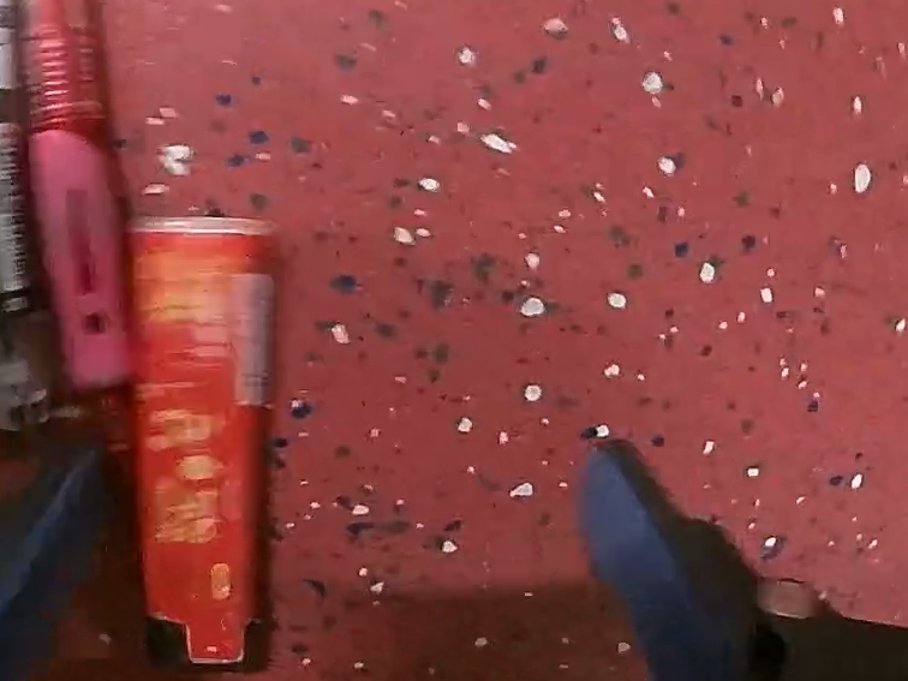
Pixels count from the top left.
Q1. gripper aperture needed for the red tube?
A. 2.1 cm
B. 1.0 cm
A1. A

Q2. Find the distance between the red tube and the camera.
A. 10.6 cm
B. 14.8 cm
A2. A

